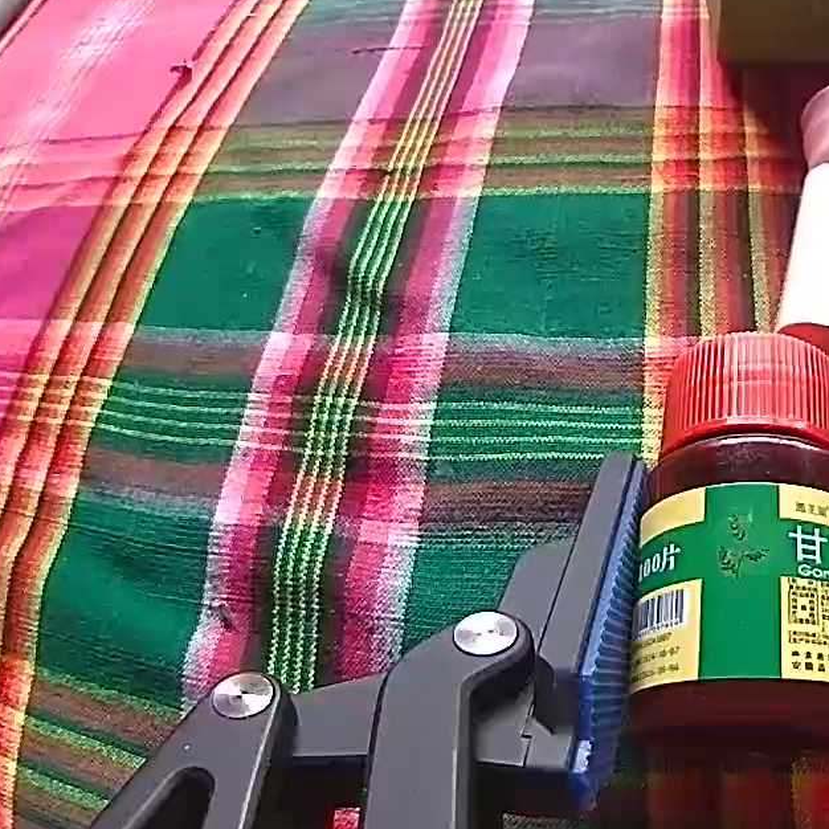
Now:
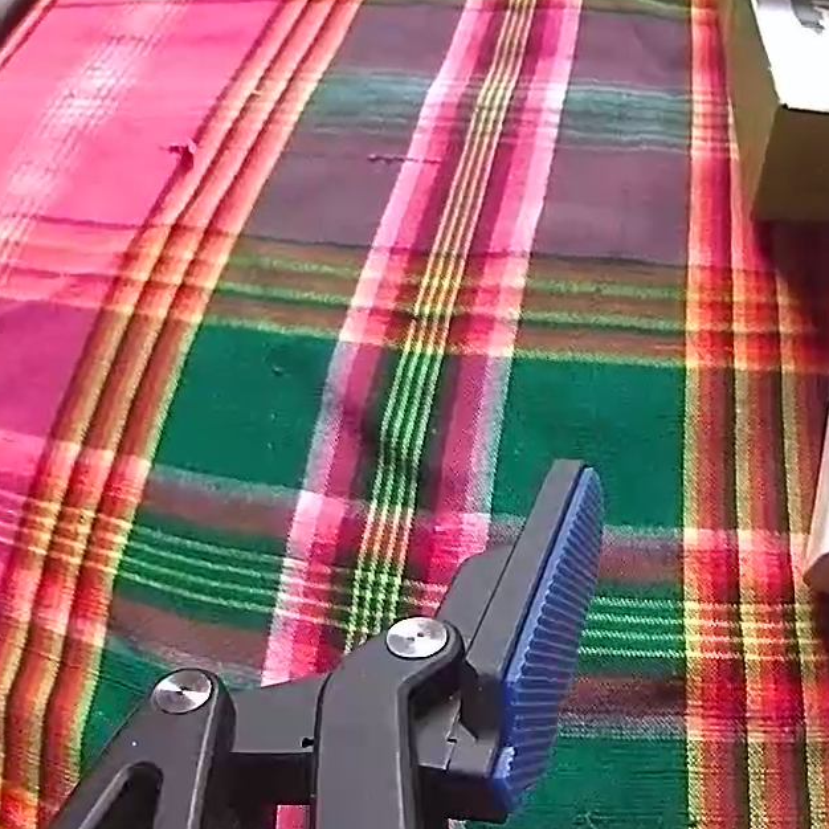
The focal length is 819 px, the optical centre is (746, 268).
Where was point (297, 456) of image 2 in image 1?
[270, 301]
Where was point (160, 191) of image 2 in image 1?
[161, 102]
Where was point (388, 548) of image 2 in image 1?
[348, 374]
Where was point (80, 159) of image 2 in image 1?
[88, 90]
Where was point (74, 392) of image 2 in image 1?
[71, 277]
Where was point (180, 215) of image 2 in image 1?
[177, 118]
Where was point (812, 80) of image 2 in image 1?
out of view
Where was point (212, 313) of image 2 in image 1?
[201, 192]
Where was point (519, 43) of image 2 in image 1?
out of view
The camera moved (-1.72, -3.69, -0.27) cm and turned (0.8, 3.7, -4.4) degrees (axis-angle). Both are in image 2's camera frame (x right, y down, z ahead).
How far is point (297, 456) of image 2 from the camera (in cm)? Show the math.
Same point in image 1: (270, 301)
Lens distortion: too large to triangulate
Estimated depth ≈ 14.4 cm
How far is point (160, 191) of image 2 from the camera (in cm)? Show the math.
Same point in image 1: (161, 102)
Lens distortion: too large to triangulate
Estimated depth ≈ 17.8 cm
